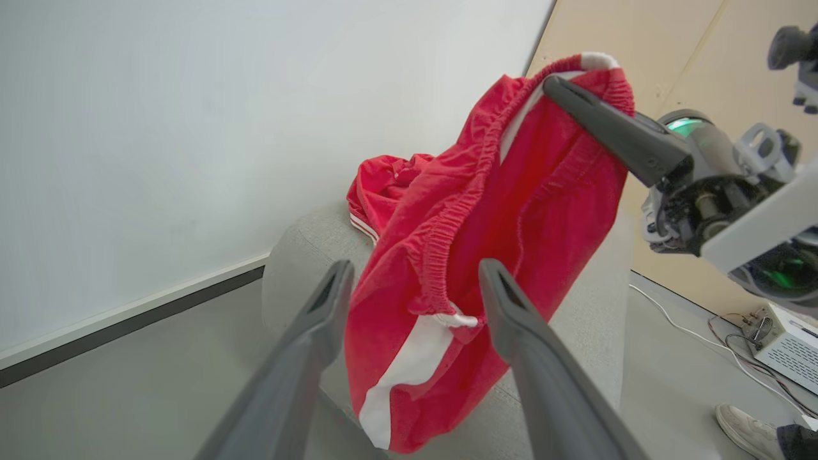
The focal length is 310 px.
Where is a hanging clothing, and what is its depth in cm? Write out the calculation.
Position in the image: (486, 211)
Opposite edges: (347, 371), (609, 56)
Apparent span = sqrt((609 - 347)^2 + (371 - 56)^2) = 410 px
Physical span ≈ 29.3 cm
Depth = focal length * physical span / apparent span = 310 * 29.3 / 410 = 22.2 cm
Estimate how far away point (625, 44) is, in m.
1.253
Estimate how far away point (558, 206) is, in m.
0.204
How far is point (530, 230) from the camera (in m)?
0.216
